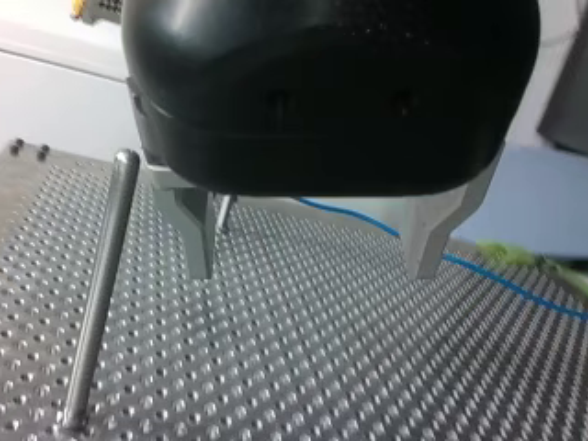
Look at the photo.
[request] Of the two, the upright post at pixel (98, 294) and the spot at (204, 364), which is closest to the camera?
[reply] Should be the upright post at pixel (98, 294).
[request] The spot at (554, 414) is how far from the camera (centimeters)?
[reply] 48.1 centimeters from the camera.
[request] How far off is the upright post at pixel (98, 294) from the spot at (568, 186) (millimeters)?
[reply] Close to 1181 millimeters.
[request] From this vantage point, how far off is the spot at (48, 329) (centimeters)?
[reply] I'd say 36.9 centimeters.
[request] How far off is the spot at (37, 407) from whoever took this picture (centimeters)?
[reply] 30.4 centimeters, roughly.
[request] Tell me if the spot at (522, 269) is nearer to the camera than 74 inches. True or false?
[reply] true
